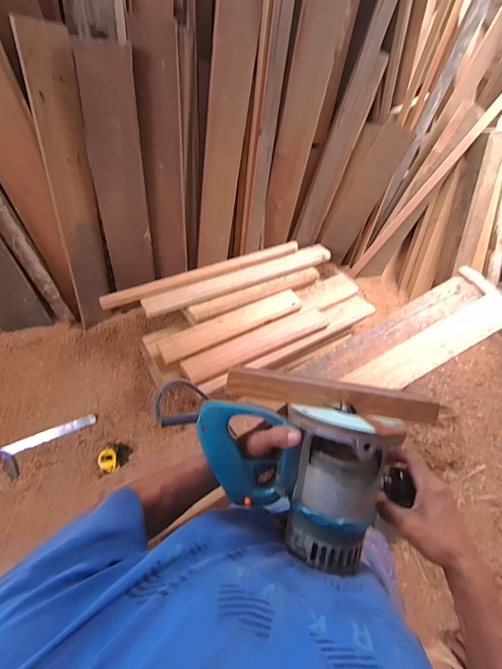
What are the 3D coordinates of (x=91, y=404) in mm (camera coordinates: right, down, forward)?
(-509, 225, 1038)

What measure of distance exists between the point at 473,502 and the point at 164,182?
1.571m

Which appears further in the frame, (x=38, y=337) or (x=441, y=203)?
(x=441, y=203)

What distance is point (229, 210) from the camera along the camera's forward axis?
1107mm

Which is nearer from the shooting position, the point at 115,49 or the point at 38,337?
the point at 115,49

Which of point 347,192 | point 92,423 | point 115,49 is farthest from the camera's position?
point 347,192

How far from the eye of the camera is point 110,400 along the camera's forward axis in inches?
41.25

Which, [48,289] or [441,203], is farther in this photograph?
[441,203]

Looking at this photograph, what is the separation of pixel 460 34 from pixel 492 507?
1.574 metres

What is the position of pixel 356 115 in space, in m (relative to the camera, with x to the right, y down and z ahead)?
(0.341, -0.704, 1.047)

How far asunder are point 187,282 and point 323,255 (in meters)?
0.534

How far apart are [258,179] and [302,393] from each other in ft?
2.819

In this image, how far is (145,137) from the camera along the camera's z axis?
0.867m

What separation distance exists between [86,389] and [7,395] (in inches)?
9.49

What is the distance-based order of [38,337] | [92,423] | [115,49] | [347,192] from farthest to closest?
[347,192] > [38,337] > [92,423] > [115,49]

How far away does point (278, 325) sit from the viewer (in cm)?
108.8

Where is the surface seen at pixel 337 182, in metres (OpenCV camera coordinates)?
(0.322, -0.562, 1.204)

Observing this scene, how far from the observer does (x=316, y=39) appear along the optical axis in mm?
839

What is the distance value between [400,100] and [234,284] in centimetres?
79.6

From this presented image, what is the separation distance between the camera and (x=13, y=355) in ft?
3.512

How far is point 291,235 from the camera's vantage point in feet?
4.303

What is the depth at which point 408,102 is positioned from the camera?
106.0cm

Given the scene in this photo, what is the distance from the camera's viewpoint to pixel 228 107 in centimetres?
89.4
